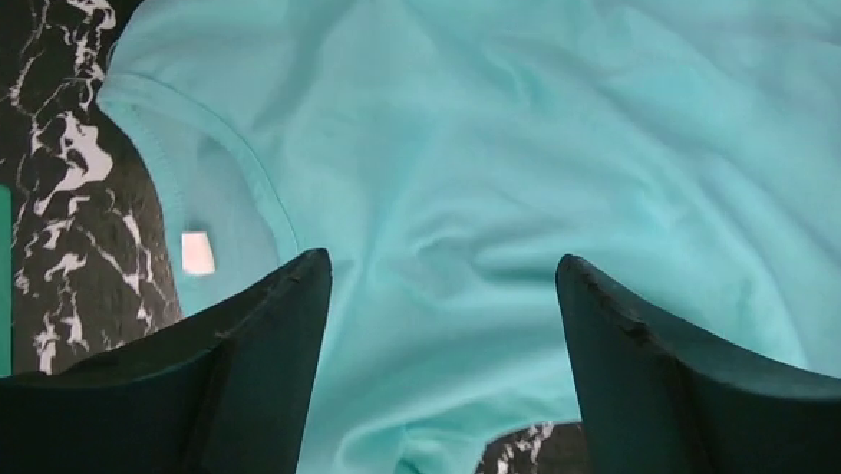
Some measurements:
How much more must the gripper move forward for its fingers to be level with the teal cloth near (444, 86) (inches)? 7.4 inches
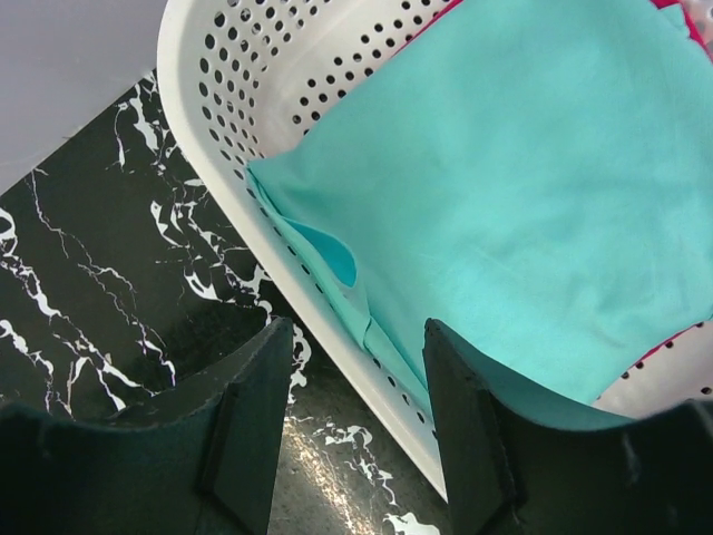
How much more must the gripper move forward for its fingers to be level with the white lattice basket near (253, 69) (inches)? 6.7 inches
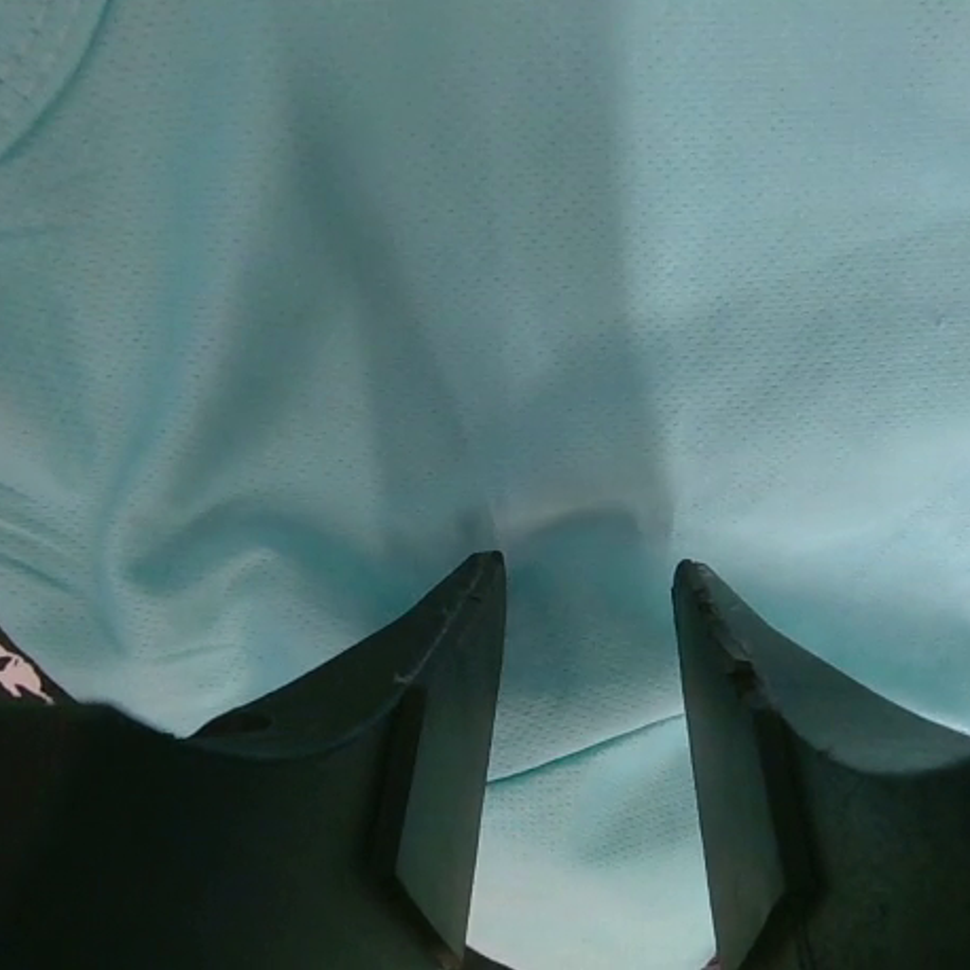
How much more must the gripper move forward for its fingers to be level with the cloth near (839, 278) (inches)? 1.4 inches
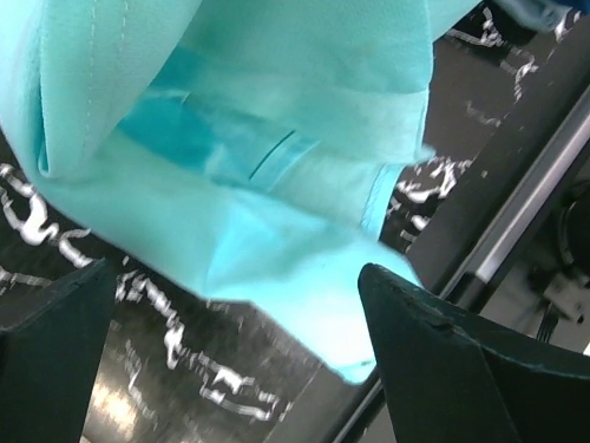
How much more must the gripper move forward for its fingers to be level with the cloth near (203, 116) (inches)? 4.9 inches
